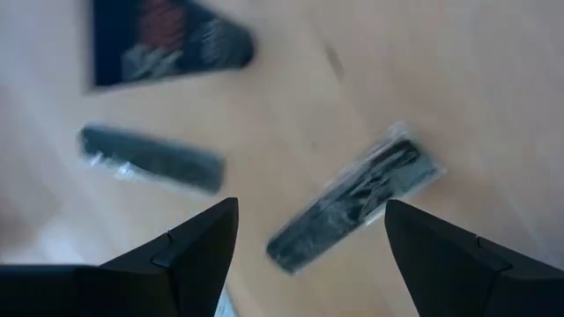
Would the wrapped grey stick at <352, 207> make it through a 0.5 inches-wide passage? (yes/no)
no
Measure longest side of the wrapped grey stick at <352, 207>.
approx. 12.4 centimeters
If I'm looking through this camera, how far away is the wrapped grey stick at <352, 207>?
approx. 18.1 centimeters
